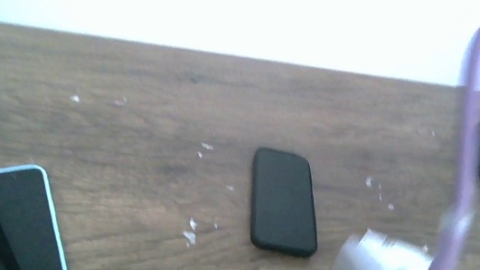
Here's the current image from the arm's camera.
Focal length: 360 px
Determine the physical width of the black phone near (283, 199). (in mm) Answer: 80 millimetres.
